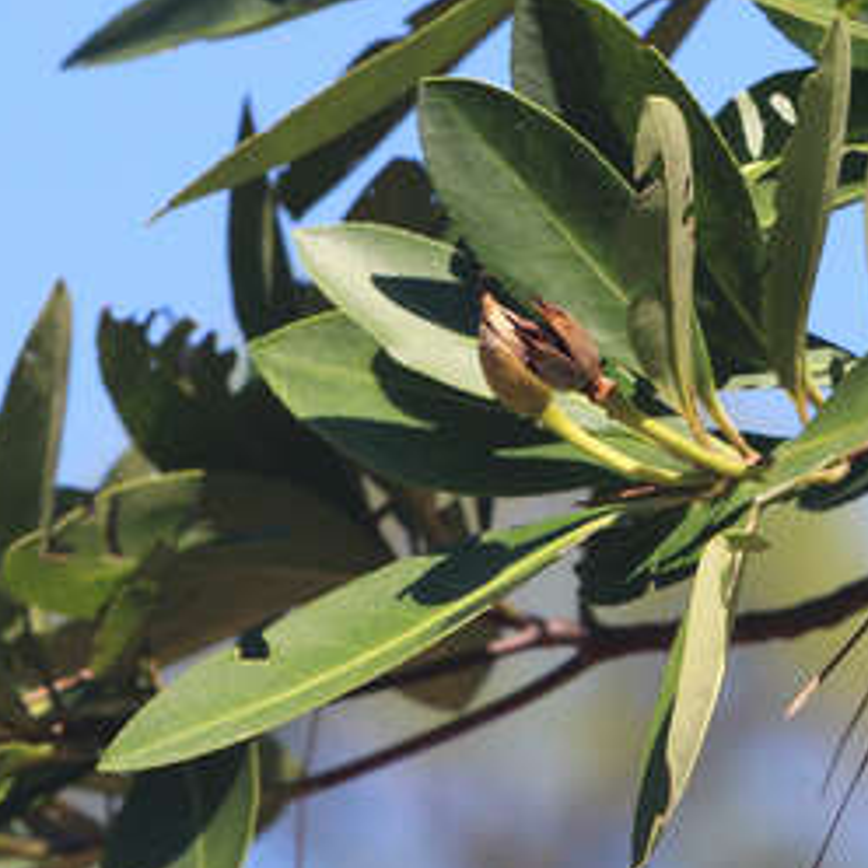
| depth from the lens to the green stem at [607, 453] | 20.2 in |
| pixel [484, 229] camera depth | 21.1 in |
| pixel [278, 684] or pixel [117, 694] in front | Pixel [278, 684] |
